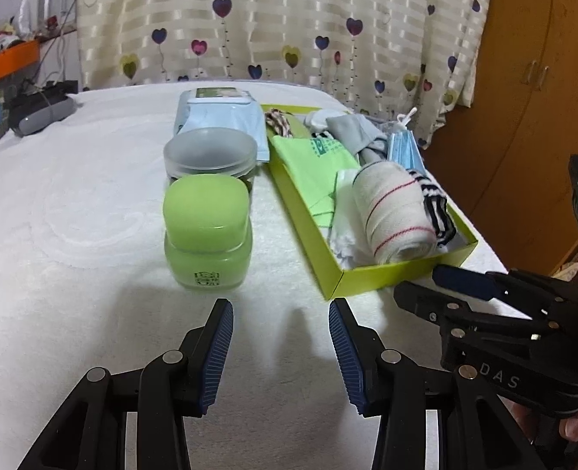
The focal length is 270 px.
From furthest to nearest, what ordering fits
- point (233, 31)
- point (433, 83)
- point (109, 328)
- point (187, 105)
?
point (433, 83)
point (233, 31)
point (187, 105)
point (109, 328)

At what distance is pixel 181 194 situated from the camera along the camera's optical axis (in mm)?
136

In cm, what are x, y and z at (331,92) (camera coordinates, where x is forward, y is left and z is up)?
(82.1, -15.0, 49.1)

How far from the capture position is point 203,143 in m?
0.18

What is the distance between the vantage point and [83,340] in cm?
11.8

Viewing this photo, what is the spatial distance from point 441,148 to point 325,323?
3.534 feet

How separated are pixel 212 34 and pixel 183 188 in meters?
0.71

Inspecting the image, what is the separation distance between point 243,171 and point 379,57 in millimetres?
866

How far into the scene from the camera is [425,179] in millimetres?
198

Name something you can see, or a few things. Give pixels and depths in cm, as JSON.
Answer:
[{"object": "green packet", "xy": [315, 153], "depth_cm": 23.3}, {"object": "frosted-lid dark jar", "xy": [210, 155], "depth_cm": 17.4}, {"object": "green jar", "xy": [206, 231], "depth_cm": 12.5}, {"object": "lime-green box", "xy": [370, 277], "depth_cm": 16.2}, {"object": "pale blue wipes pack", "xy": [222, 115], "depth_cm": 22.4}]

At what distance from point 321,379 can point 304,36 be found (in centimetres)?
83.5

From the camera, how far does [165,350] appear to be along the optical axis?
130mm

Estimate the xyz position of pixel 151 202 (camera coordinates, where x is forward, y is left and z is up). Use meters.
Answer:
(0.214, 0.122, 0.029)

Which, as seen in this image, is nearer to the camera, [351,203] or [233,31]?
[351,203]

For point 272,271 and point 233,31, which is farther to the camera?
point 233,31

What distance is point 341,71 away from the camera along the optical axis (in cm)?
77.9

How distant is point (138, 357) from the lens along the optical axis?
0.402ft

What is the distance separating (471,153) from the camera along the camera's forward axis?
0.82m
